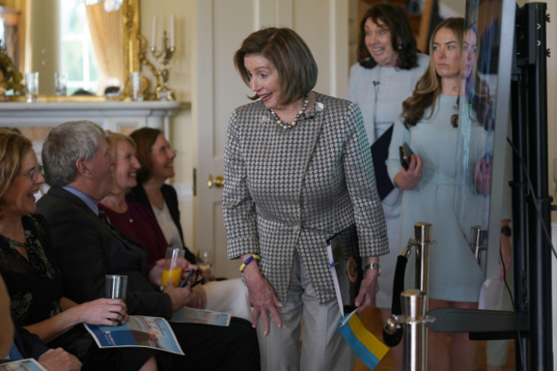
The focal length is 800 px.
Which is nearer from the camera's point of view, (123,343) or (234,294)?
(123,343)

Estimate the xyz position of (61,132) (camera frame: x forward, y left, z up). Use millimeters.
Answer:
(2920, 791, 194)

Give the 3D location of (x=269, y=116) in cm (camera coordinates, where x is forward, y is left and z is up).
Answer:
(229, 3, 20)

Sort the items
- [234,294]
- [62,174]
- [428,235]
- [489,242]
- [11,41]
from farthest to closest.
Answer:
[11,41] > [234,294] > [62,174] > [428,235] > [489,242]

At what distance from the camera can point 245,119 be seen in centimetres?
231

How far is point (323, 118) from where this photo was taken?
2238 millimetres

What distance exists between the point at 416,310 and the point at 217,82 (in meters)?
3.17

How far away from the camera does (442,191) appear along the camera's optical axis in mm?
2986

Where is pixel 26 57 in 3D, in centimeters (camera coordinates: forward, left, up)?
(591, 185, 94)

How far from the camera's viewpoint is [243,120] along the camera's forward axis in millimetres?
2309

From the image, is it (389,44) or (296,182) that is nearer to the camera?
(296,182)

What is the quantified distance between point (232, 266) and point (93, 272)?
2157mm

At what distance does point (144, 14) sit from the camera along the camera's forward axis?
6.05 metres

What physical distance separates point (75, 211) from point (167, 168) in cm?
120

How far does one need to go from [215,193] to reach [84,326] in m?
2.15

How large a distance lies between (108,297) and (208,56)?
238cm

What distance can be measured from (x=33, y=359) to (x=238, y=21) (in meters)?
2.90

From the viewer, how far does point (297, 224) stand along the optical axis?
228cm

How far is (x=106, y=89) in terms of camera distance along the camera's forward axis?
595 centimetres

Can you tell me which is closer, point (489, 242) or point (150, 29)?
point (489, 242)

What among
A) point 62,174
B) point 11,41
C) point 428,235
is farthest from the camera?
point 11,41

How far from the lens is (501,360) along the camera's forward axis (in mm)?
3525

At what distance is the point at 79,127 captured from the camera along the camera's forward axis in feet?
9.58
